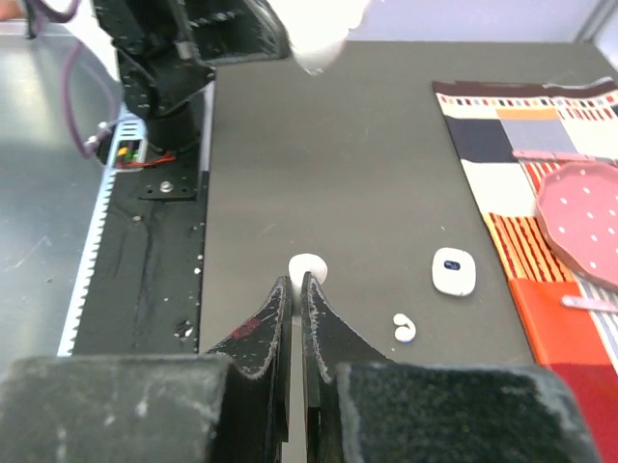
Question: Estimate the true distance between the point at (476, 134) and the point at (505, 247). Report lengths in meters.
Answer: 0.201

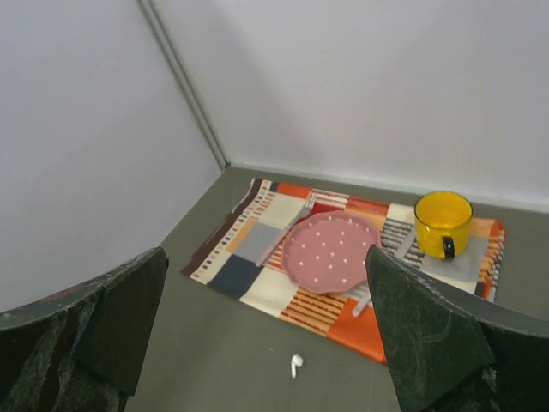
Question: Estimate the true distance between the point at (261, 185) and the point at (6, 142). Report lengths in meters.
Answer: 0.528

